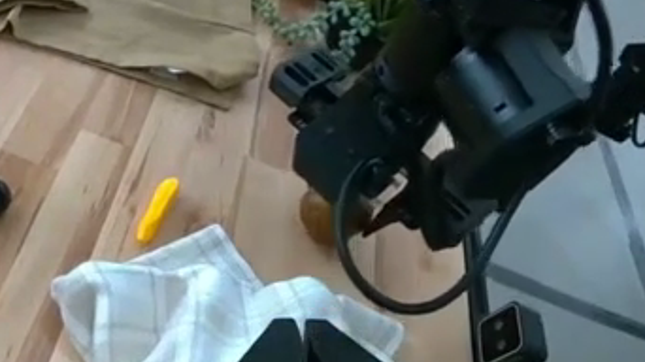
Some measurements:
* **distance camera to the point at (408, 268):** 538 mm
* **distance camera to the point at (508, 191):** 343 mm
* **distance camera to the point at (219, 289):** 400 mm
